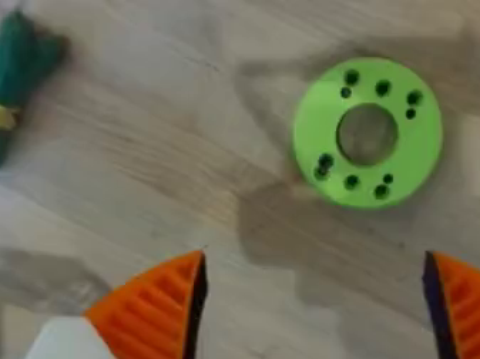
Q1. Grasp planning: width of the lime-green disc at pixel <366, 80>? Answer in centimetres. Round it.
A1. It measures about 9 cm.

